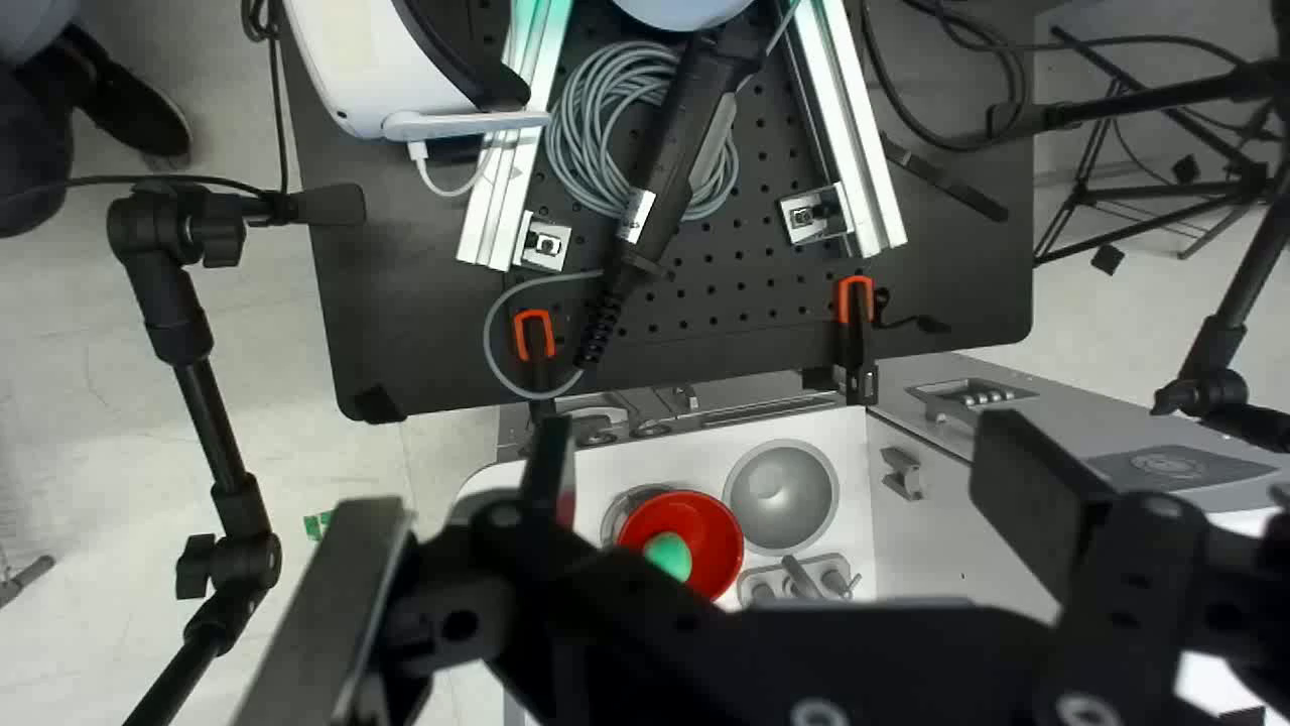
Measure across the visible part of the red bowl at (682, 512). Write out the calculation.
Real span ≈ 14.8 cm
Edges: (641, 506), (741, 566)
Apparent span = √((741 - 641)² + (566 - 506)²) = 117 px
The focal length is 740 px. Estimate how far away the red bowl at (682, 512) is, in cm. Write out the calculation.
Distance = focal length × real span / apparent span = 740 × 14.8 / 117 = 93.6 cm
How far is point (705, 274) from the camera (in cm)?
61.4
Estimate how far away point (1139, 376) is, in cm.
172.4
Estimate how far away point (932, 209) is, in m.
0.65
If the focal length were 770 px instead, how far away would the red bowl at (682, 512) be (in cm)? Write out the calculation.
Distance = focal length × real span / apparent span = 770 × 14.8 / 117 = 97.4 cm
